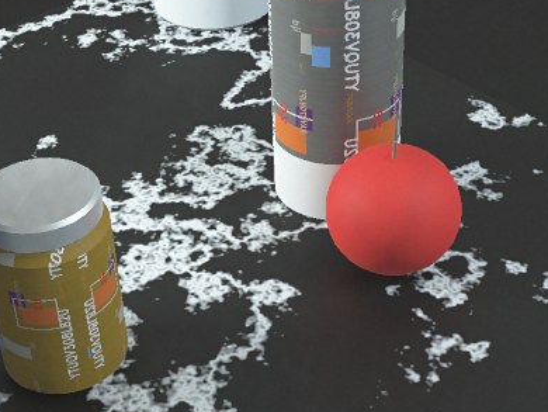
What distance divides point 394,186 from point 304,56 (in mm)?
87

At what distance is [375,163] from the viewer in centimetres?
61.4

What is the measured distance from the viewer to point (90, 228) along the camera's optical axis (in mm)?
531

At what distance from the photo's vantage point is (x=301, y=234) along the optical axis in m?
0.677

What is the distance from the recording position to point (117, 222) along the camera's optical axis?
691mm

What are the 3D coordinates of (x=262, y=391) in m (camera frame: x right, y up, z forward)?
(-0.006, -0.092, 0.576)

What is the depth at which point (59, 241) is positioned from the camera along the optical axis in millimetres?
520

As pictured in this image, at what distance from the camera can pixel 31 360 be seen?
1.832ft

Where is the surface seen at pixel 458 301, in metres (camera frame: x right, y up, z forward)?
(0.099, -0.051, 0.625)

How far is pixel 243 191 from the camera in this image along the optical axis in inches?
28.04

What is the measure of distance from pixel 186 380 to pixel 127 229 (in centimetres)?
13.3

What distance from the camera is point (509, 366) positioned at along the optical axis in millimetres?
586

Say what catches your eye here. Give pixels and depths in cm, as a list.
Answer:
- jar (51, 274): 52.5 cm
